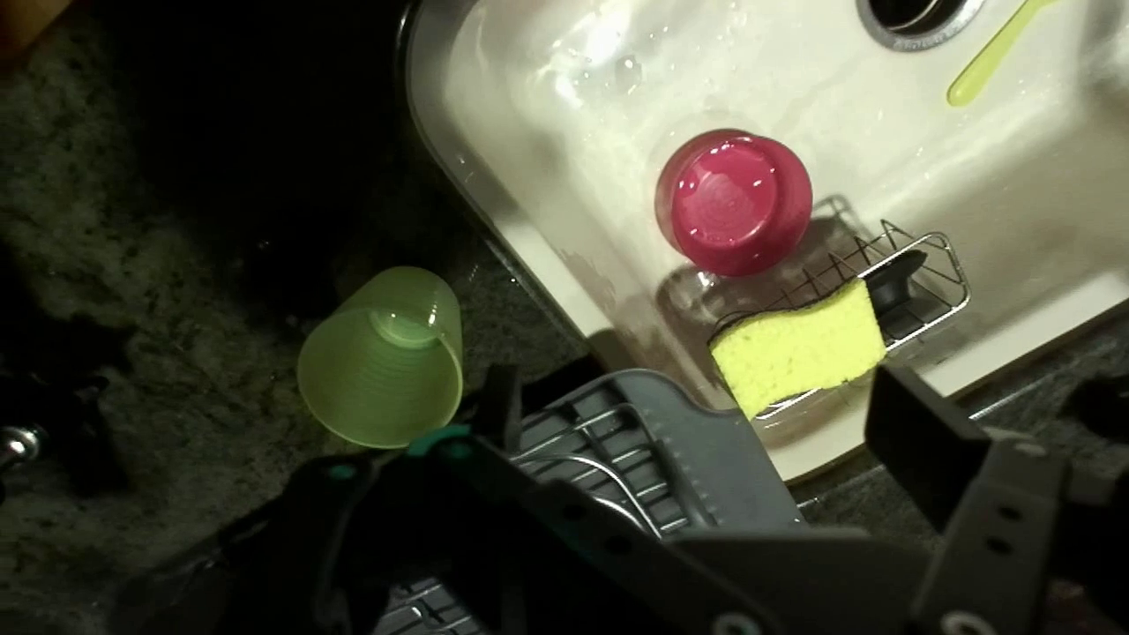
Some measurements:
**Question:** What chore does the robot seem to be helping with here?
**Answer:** It seems to be dealing with dishes at the sink, perhaps washing them or moving them to the rack.

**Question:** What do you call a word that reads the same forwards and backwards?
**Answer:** A word that reads the same in both directions is called a palindrome.

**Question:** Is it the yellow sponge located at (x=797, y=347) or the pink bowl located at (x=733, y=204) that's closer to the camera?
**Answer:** the yellow sponge

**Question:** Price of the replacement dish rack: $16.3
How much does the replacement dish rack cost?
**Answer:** $16.3

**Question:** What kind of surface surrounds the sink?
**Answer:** The sink is set into a dark, speckled countertop that looks like stone.

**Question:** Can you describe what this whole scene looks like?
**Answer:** A pale sink holds an upside-down pink bowl or cup, a yellow sponge in a wire holder and a yellow-green utensil near the drain. Beside it, a translucent yellow-green cup lies on a dark speckled counter next to a grey dish rack. Dark gripper parts reach in from the bottom of the view.

